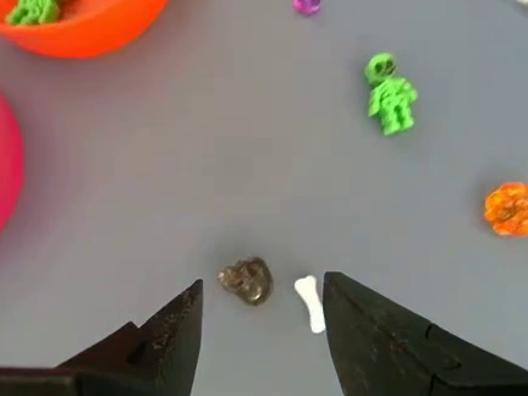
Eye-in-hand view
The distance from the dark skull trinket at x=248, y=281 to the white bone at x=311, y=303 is 1.2 inches.
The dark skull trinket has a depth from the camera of 6.6 inches.
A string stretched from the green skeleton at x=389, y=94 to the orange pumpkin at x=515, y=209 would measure 2.9 inches.
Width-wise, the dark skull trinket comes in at 0.7 inches.
